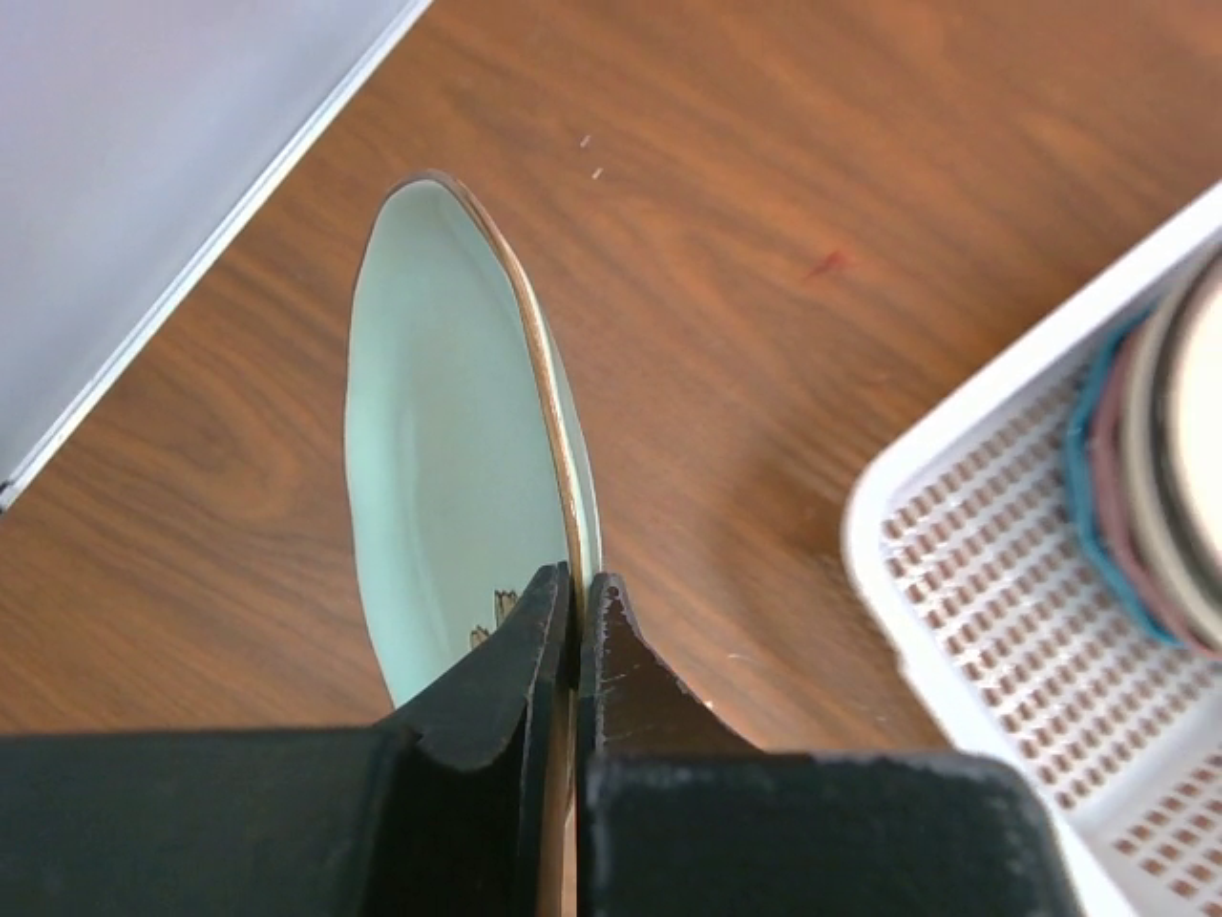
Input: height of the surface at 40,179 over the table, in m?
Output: 0.057
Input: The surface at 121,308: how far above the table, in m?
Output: 0.000
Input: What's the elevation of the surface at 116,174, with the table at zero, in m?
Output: 0.032
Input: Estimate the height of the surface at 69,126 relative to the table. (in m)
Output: 0.063
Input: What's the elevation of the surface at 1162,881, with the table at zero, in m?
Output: 0.042
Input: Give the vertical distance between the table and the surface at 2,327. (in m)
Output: 0.022
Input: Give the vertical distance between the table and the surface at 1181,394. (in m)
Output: 0.086
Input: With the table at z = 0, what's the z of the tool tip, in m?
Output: 0.201
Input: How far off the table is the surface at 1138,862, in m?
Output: 0.031
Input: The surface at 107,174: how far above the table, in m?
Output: 0.036
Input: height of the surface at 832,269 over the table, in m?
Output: 0.000
